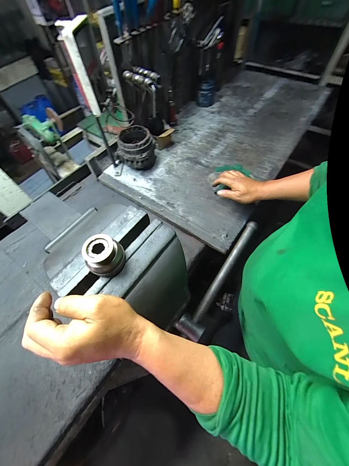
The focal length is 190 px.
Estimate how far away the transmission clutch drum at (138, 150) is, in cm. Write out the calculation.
Endpoints: (135, 124), (135, 169)
Physical span ~ 17.3 cm
Span in pixels = 169 - 124 = 45 px
Depth = focal length * physical span / span in pixels = 190 * 17.3 / 45 = 73.0 cm
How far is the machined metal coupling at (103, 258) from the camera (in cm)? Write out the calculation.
Endpoints: (81, 255), (125, 255)
Physical span ~ 6.8 cm
Span in pixels = 125 - 81 = 44 px
Depth = focal length * physical span / span in pixels = 190 * 6.8 / 44 = 29.4 cm
